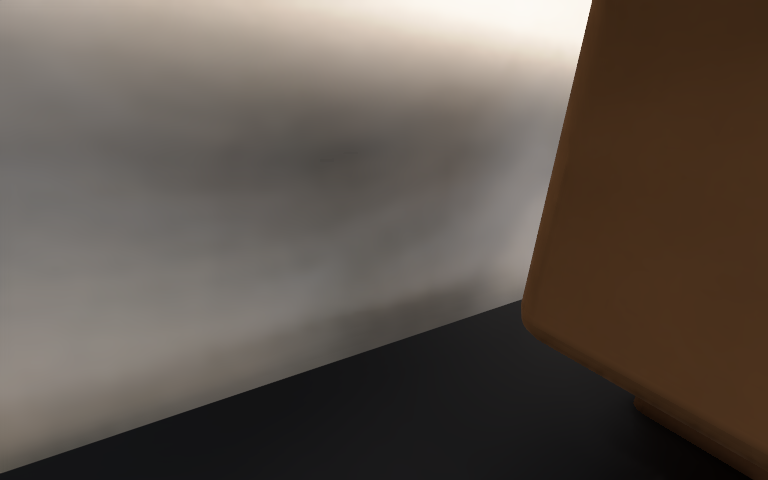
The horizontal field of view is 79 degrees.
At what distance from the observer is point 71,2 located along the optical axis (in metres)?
0.45

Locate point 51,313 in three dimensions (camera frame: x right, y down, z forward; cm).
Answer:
(-37.2, 8.2, 52.6)

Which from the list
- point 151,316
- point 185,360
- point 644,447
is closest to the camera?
point 644,447

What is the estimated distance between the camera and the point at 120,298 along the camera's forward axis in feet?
1.86

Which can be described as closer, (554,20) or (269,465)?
(269,465)

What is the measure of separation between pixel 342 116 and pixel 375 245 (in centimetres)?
22.8

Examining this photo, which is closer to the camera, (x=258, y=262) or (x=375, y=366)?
(x=375, y=366)

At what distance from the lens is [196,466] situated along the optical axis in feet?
1.35

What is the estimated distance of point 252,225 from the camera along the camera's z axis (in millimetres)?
641

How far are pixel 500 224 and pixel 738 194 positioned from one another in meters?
0.80

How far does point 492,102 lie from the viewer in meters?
0.85

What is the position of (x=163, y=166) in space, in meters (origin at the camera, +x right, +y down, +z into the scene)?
(-0.257, -0.086, 0.546)

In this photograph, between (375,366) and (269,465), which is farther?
(375,366)

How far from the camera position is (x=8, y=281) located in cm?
49.1

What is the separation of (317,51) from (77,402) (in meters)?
0.53

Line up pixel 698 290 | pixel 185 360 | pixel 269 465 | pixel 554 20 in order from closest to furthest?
pixel 698 290
pixel 269 465
pixel 185 360
pixel 554 20

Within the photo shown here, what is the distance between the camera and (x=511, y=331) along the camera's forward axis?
27.57 inches

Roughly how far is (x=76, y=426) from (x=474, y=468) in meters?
0.49

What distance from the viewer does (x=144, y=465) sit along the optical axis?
1.336 ft

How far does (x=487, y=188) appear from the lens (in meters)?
0.93

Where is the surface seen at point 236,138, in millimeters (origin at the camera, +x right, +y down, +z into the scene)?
(-185, -127, 588)

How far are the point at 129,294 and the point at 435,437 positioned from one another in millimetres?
397

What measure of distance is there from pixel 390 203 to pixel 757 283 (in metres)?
0.61
